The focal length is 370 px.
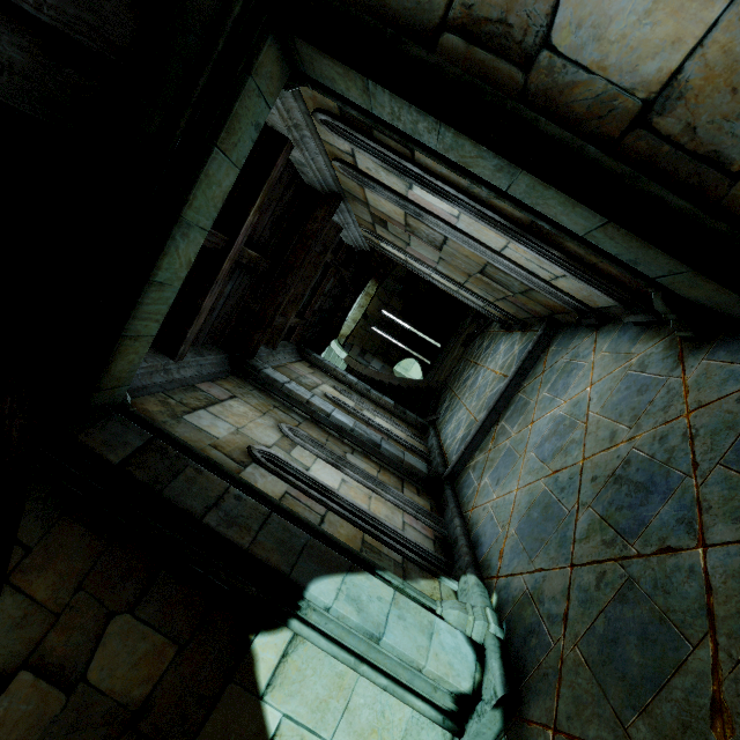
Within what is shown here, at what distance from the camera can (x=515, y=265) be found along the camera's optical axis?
165 inches

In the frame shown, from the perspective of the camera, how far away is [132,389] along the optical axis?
3.63 m

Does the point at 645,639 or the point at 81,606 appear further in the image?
the point at 81,606

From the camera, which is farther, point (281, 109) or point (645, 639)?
point (281, 109)

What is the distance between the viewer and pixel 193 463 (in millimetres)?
2867

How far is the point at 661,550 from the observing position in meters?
2.12

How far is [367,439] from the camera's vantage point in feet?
19.3

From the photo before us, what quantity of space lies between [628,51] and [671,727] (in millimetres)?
3187

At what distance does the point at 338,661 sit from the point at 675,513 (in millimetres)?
2393

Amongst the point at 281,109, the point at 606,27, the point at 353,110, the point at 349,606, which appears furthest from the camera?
the point at 281,109

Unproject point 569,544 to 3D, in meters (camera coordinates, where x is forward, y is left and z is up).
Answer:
(2.81, -1.52, -1.32)

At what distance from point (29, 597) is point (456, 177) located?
4360 millimetres

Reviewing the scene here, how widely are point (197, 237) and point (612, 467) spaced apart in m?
3.62

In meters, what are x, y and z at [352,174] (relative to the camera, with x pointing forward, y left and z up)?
(4.55, 0.22, 2.41)

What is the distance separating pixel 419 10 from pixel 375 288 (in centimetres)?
1287

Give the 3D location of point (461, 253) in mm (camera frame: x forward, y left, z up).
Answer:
(5105, -1268, 1603)

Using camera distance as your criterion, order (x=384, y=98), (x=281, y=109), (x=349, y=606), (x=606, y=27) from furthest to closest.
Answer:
(x=281, y=109)
(x=349, y=606)
(x=384, y=98)
(x=606, y=27)

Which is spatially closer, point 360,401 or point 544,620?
point 544,620

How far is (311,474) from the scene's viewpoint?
4074 mm

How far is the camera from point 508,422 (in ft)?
17.3

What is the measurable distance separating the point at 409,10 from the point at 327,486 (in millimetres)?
3885

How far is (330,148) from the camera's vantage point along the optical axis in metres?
4.21

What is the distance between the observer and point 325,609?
259cm
